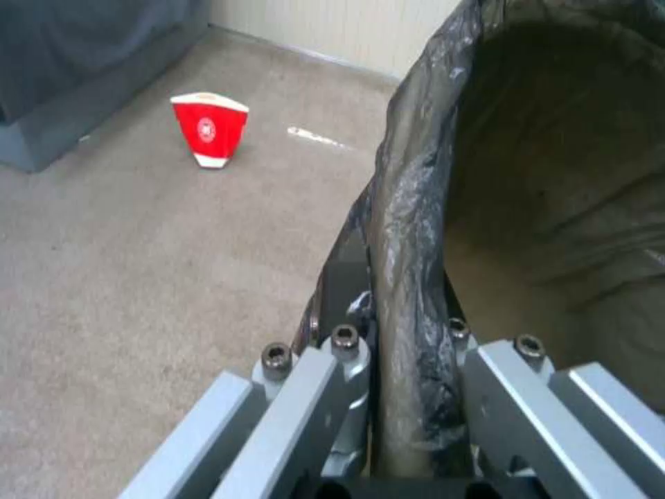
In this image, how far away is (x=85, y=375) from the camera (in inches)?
16.68

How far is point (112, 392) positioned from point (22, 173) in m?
0.415

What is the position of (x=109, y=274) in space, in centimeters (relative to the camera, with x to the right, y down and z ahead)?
(-34.6, 2.4, 51.9)

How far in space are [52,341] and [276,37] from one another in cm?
100.6

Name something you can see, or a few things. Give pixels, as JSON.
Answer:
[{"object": "folded bag liner", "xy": [409, 277]}]

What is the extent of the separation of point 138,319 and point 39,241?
0.205 m

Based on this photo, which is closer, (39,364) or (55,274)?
(39,364)

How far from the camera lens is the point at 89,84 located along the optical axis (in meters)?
0.665

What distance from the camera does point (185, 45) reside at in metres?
1.003

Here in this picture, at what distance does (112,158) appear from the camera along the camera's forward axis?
682mm

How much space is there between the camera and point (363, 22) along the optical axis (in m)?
1.138

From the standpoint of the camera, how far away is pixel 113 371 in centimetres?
43.4

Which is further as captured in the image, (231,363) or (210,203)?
(210,203)

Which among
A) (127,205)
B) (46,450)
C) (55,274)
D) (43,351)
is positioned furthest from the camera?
(127,205)

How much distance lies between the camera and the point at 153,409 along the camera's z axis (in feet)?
1.371

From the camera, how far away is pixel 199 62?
3.325 feet

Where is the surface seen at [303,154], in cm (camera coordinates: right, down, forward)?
(-7.3, -18.0, 83.2)

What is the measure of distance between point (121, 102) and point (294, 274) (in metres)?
0.542
